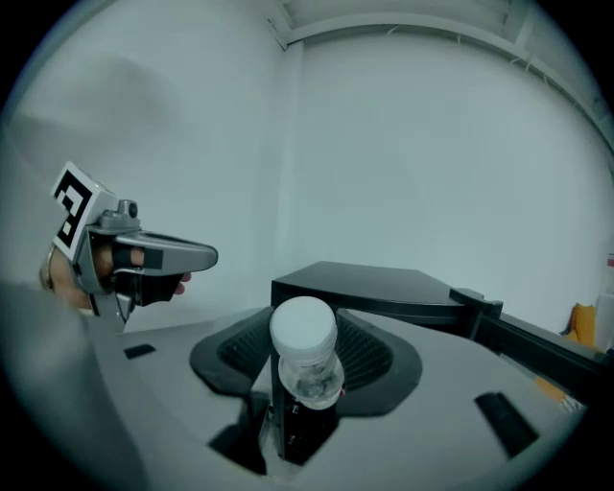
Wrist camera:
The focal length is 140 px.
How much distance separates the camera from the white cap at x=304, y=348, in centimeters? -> That's 7.1 centimeters.
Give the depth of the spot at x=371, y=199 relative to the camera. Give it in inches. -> Roughly 20.1 inches.
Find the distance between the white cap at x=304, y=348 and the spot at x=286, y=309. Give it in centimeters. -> ~2.8 centimeters
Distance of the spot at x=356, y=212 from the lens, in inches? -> Around 21.0 inches.
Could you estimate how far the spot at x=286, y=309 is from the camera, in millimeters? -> Roughly 90 millimeters from the viewpoint.
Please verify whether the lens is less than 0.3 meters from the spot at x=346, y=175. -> no
